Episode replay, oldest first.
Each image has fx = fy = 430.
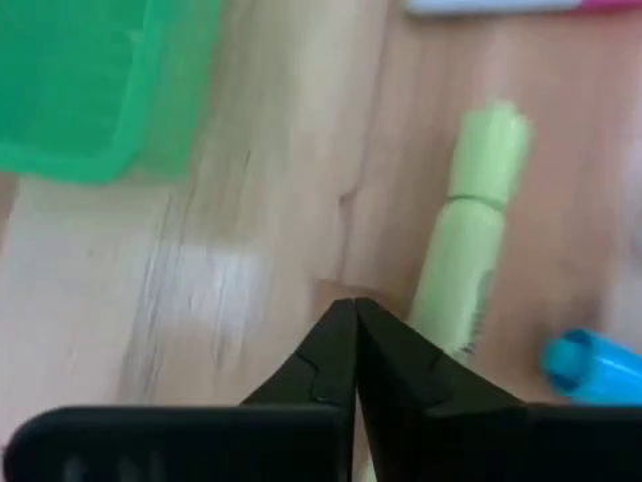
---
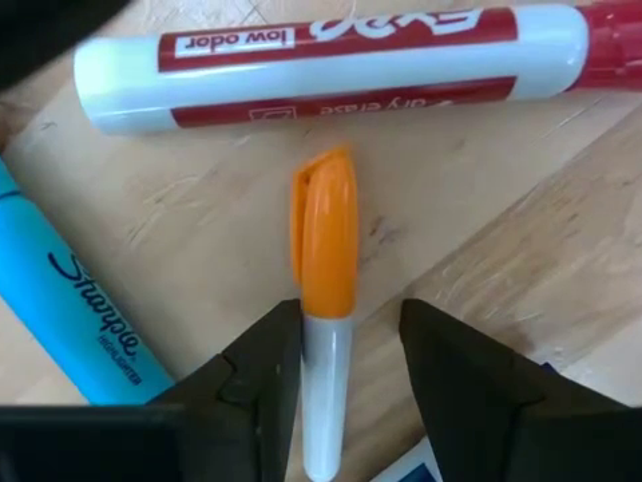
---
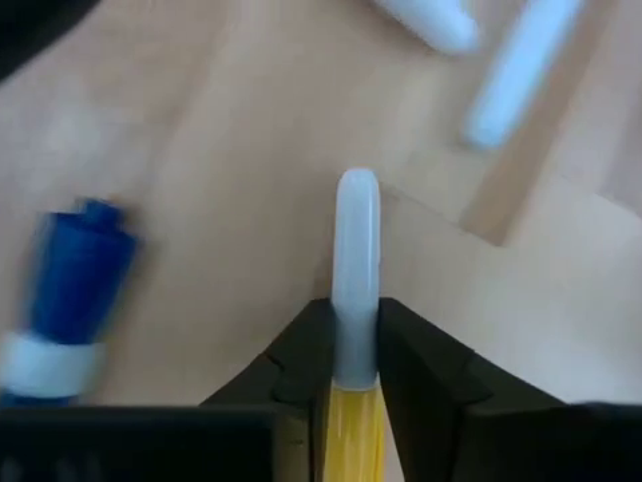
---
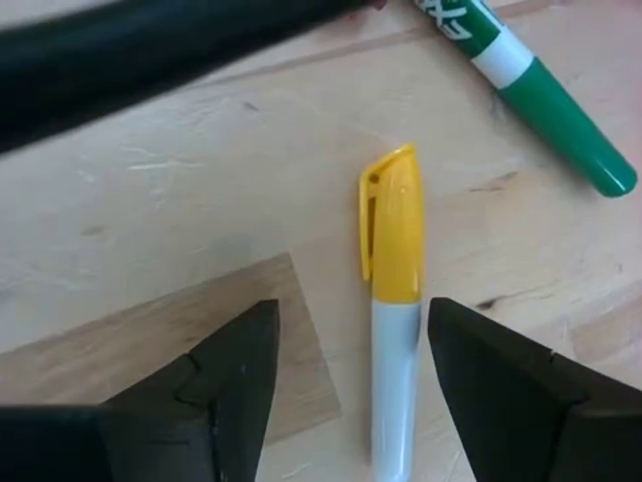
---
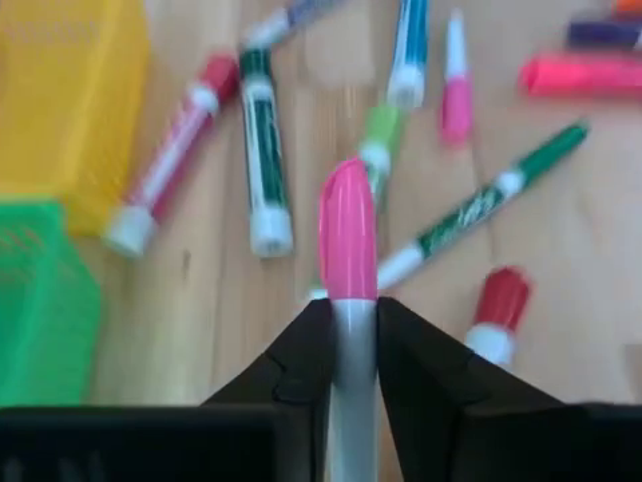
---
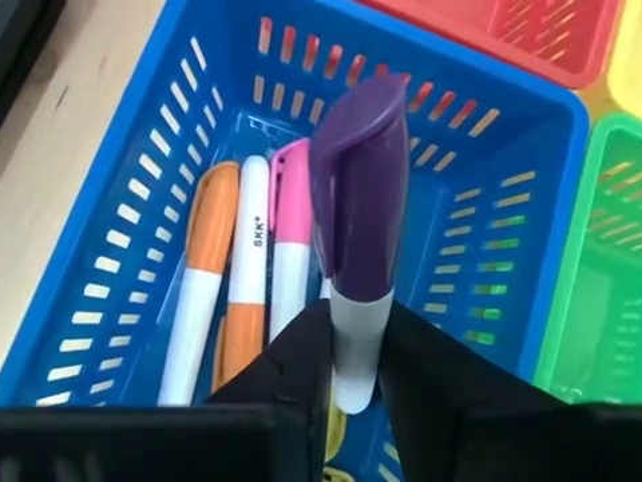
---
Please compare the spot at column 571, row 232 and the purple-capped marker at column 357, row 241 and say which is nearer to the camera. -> The purple-capped marker at column 357, row 241 is nearer the lens.
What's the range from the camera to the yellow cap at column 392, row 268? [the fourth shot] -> Roughly 8.2 cm from the viewpoint.
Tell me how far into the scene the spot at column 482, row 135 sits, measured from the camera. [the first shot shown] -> Roughly 11.6 cm.
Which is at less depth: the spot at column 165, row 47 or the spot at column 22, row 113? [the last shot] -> the spot at column 165, row 47
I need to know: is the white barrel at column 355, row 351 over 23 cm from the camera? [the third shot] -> No.
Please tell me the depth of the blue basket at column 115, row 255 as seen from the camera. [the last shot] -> Its depth is about 11.3 cm.
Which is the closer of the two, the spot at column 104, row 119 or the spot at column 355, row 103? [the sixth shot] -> The spot at column 355, row 103 is closer to the camera.
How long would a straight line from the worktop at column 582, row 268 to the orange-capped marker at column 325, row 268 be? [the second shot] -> The distance is about 6.4 cm.
